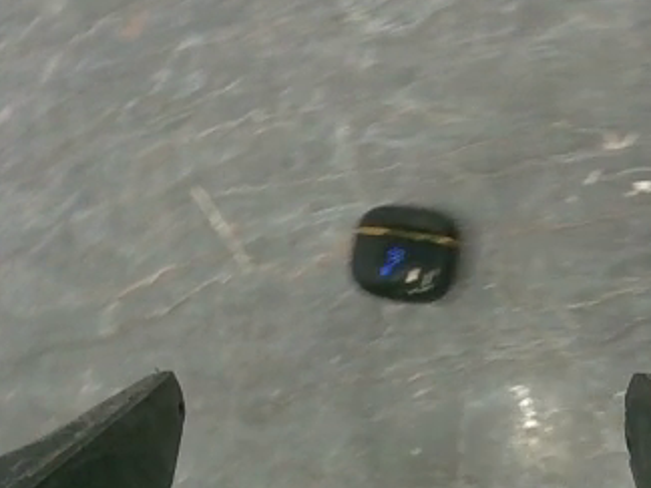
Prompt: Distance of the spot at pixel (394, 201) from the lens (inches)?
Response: 15.4 inches

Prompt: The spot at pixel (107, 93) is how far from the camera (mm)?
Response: 530 millimeters

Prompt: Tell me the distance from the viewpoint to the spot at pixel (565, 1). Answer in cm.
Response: 36.3 centimeters

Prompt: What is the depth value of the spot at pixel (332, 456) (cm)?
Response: 37.9 centimeters

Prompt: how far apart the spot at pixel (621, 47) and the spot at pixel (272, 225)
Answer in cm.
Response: 19.9 centimeters

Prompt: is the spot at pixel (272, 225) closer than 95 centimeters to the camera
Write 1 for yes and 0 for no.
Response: 1

